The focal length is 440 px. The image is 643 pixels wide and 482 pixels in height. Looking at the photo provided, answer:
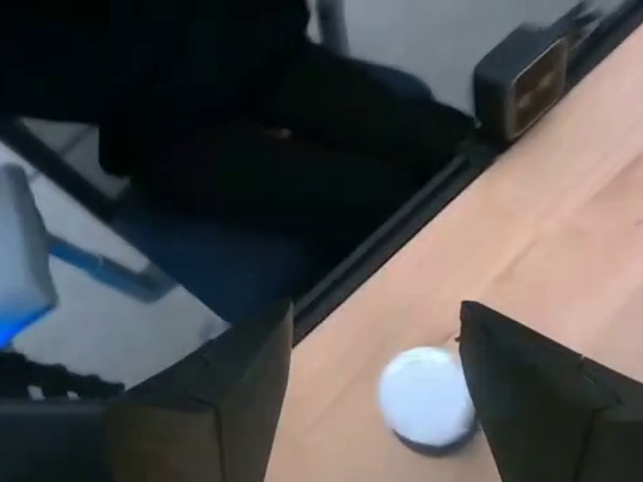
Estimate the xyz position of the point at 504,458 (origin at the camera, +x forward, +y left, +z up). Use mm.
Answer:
(81, -35, -42)

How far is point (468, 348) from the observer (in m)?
0.10

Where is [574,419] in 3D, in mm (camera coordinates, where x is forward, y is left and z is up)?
(60, -36, -26)

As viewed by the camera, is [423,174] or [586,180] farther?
[423,174]

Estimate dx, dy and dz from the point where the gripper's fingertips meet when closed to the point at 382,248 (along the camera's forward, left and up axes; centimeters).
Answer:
(15.2, -2.1, 1.5)

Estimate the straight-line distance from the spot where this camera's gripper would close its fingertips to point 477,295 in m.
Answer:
0.14

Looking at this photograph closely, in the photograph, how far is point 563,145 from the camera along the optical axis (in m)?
0.25

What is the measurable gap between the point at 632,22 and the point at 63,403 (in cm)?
35.9

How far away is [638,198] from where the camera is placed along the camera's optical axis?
0.22 m

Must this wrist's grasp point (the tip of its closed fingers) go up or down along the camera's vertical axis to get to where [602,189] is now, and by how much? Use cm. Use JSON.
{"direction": "up", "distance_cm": 4.7}

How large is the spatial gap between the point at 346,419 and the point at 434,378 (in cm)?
11.2

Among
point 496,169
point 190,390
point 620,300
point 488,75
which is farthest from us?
point 496,169

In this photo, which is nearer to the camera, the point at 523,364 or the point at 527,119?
the point at 523,364

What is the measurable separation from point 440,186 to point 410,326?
90 mm

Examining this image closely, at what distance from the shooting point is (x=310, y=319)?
0.26 m

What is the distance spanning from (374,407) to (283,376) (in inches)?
5.69

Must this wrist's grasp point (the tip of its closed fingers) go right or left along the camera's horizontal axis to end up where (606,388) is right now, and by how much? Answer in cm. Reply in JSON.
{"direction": "right", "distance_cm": 2.6}

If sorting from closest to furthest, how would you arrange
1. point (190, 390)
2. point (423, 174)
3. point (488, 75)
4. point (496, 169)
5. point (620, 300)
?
1. point (190, 390)
2. point (620, 300)
3. point (488, 75)
4. point (496, 169)
5. point (423, 174)

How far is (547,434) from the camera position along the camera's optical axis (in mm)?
66

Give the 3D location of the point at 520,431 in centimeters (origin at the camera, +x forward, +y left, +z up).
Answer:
(7.5, -3.5, -3.4)

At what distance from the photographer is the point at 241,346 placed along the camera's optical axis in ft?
0.25

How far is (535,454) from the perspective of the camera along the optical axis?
7.0cm

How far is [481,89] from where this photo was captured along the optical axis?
0.23 metres

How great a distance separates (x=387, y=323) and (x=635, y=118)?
0.610 feet

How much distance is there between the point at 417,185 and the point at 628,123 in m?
0.13

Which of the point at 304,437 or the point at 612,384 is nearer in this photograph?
the point at 612,384

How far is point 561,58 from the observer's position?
0.23m
